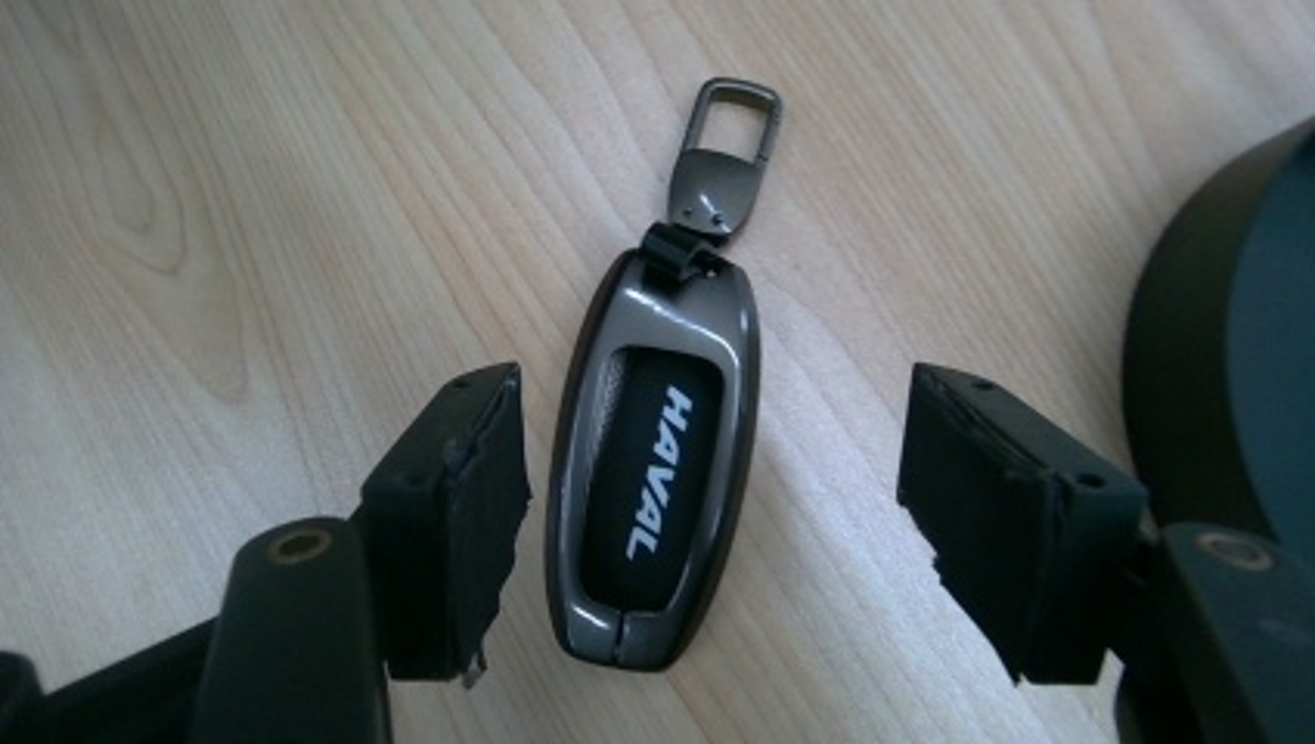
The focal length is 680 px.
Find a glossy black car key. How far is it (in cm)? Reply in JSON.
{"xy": [659, 398], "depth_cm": 14.1}
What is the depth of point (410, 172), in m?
0.167
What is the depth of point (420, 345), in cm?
16.0
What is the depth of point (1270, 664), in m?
0.050
